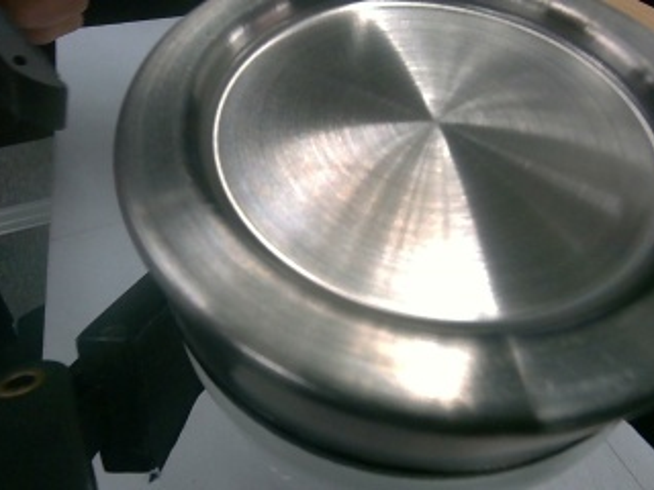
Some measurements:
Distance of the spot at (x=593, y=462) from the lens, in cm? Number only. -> 15.8
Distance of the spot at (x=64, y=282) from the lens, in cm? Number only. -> 22.2
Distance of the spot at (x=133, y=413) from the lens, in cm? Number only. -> 7.0
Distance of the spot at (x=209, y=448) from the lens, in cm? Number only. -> 16.9
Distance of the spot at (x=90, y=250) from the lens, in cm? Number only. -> 23.5
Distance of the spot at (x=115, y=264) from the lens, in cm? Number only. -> 22.8
